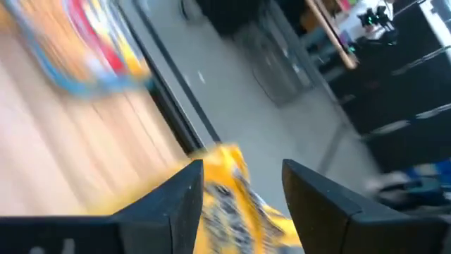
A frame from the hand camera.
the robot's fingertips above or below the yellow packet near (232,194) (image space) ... above
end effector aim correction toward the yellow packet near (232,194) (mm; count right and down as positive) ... -3, +67
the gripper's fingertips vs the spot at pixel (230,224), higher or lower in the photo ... higher
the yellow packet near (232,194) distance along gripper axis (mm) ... 69
